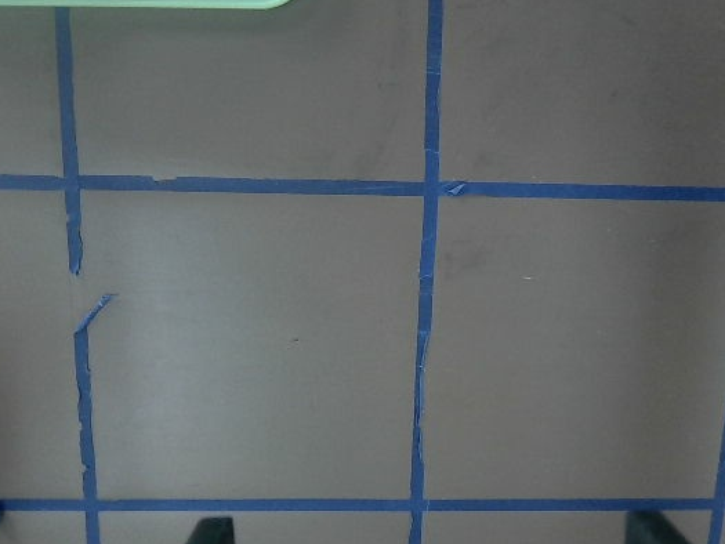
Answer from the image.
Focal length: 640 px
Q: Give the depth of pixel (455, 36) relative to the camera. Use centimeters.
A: 43.4 cm or so.
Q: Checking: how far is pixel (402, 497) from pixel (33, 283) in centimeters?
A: About 31.1 cm, straight-line.
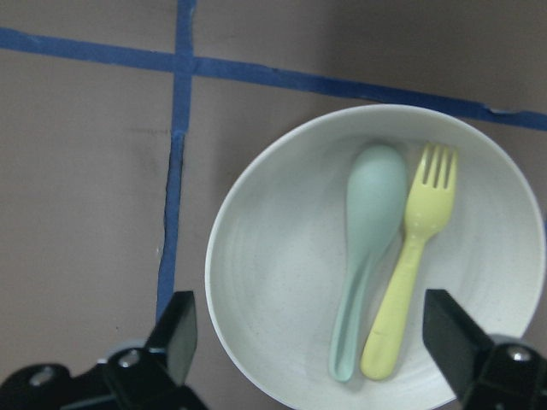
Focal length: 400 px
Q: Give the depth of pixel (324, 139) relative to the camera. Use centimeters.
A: 23.4 cm or so.
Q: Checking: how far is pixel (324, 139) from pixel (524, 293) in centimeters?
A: About 15.6 cm, straight-line.
